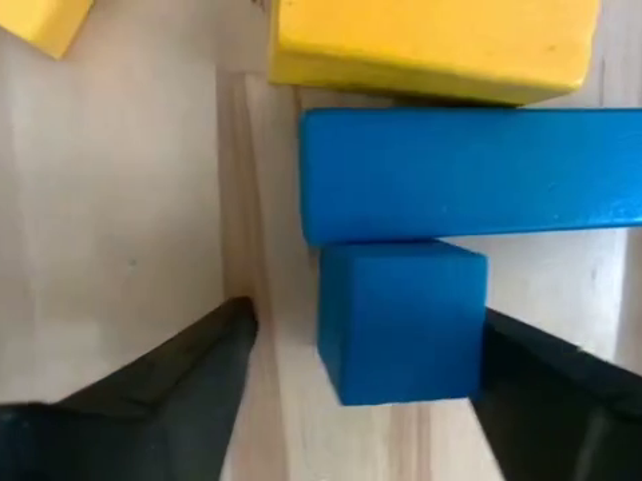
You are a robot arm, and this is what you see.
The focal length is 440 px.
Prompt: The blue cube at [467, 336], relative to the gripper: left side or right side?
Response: Right.

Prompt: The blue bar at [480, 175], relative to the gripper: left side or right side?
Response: Right.

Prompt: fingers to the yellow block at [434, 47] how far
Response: About 6.3 centimetres.

